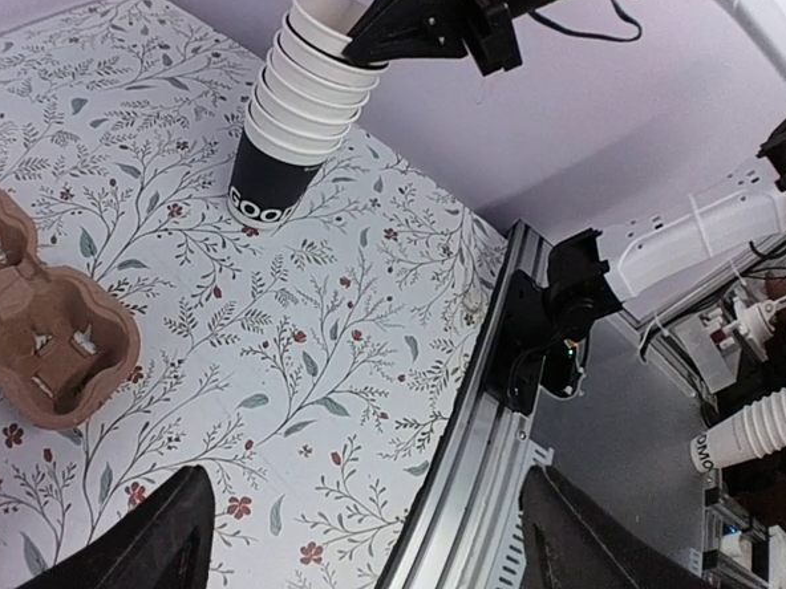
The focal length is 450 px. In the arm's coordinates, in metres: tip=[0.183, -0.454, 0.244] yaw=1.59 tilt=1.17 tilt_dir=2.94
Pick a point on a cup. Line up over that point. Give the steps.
Cup: at (298, 118)
Spot straight below the gripper: (208, 533)
Gap right in the image ≈ -0.011 m, after correcting for the viewing angle (in raw pixels, the point is right of the landing spot)
Gap up in the image ≈ 0.263 m
Image right, in the arm's axes = (cos(yaw), sin(yaw)) = (cos(1.59), sin(1.59)) = (-0.019, 1.000)
Image up, in the arm's axes = (-sin(yaw), cos(yaw)) = (-1.000, -0.019)
Move = gap right × image right + gap up × image up = -0.011 × (-0.019, 1.000) + 0.263 × (-1.000, -0.019) = (-0.263, -0.016) m
Target = tip + move = (0.183, -0.454) + (-0.263, -0.016) = (-0.080, -0.470) m
Length of the move = √((-0.263)² + (-0.016)²) = 0.263 m
Lined up before the move (within 0.02 m)? 0.263 ≥ 0.02, so no
